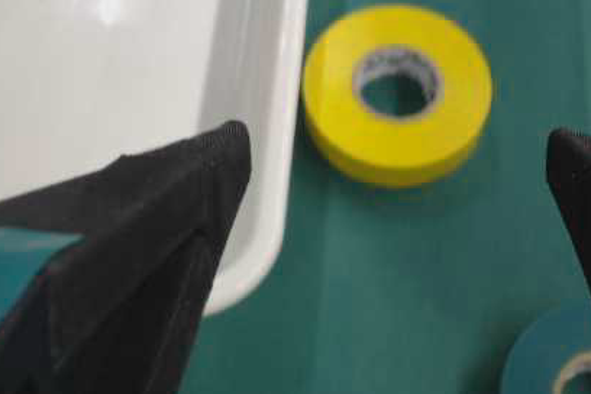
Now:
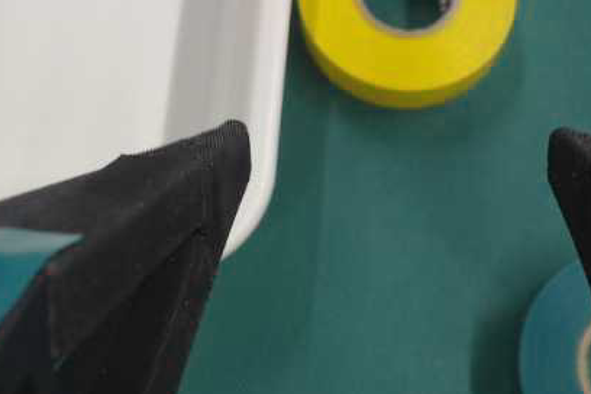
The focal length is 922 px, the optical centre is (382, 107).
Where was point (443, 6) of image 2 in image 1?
[429, 100]
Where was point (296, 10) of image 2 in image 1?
[301, 105]
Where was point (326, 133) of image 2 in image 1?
[327, 208]
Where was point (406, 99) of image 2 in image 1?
[397, 176]
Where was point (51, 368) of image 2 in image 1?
on the gripper
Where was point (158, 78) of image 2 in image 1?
hidden
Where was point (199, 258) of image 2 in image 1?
on the gripper
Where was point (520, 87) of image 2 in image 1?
[497, 169]
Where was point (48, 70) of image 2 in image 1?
[84, 154]
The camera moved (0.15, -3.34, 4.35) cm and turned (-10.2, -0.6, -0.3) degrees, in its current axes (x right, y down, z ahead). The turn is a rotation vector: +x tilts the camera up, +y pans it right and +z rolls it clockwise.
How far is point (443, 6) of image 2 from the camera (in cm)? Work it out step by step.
Match in image 1: (429, 100)
Lens distortion: small
Corrected for the turn = (429, 100) rotated by (10.2, 0.6, 0.3) degrees = (440, -66)
Shift in y = -66 - 6 = -72 px
Pixels from centre = -66 - 107 = -173 px
Depth = (focal length · move down - pixels from centre · move ahead) / shift = (922 · (-3.34) - (-173) · 4.35) / (-72) = (-3079.48 - (-752.55)) / (-72) = -2326.93 / (-72) = 32.3 cm
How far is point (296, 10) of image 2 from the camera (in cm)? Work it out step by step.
Match in image 1: (301, 105)
Lens distortion: small
Corrected for the turn = (301, 105) rotated by (10.2, 0.6, 0.3) degrees = (310, -61)
Shift in y = -61 - 10 = -71 px
Pixels from centre = -61 - 107 = -168 px
Depth = (focal length · move down - pixels from centre · move ahead) / shift = (922 · (-3.34) - (-168) · 4.35) / (-71) = (-3079.48 - (-730.8)) / (-71) = -2348.68 / (-71) = 33.1 cm
